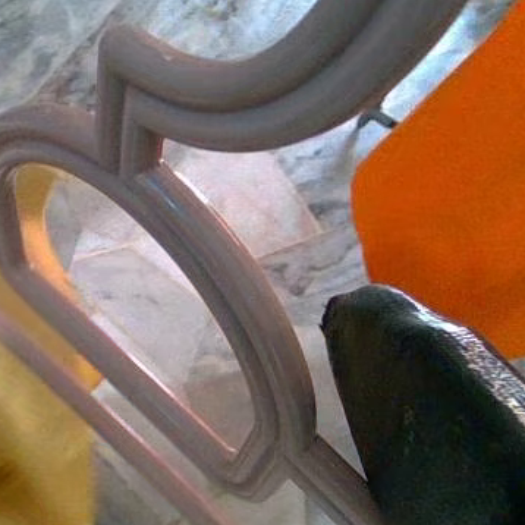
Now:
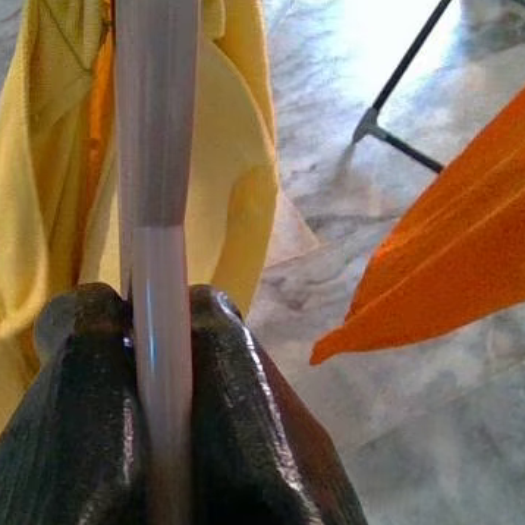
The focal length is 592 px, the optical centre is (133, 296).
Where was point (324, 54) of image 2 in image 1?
hidden
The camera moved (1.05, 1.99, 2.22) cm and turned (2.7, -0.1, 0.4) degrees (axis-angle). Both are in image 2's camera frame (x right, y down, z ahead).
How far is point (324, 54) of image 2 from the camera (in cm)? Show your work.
In image 1: hidden, so can't triangulate
Estimated depth ≈ 123.4 cm
